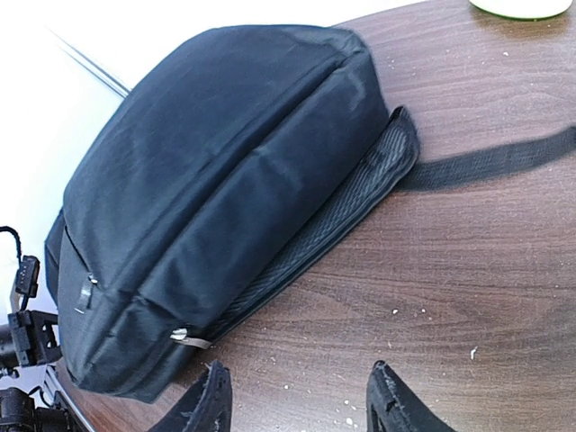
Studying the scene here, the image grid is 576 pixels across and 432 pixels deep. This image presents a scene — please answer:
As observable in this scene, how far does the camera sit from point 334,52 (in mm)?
223

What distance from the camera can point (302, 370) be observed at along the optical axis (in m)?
0.227

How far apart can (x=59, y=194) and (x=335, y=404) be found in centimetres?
70.9

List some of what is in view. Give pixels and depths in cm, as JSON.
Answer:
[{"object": "bag", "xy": [225, 180], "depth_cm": 20.3}]

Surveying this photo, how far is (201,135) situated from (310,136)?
0.264 feet

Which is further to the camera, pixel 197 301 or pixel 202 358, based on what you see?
pixel 202 358

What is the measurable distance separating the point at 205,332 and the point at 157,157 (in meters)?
0.163

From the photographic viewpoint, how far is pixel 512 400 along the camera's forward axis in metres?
0.137

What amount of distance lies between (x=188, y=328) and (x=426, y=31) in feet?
1.409

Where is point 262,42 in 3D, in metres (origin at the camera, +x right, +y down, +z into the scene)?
(-0.028, -0.161, 0.255)

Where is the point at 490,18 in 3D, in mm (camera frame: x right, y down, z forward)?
(249, -246, 271)

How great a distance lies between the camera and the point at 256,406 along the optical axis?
231 mm

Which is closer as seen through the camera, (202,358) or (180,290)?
(180,290)

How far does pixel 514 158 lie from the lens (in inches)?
8.02

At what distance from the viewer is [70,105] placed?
0.596 meters

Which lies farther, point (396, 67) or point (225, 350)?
point (396, 67)

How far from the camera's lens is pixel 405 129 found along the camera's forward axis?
24.6 cm

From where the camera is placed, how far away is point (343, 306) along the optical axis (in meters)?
0.235
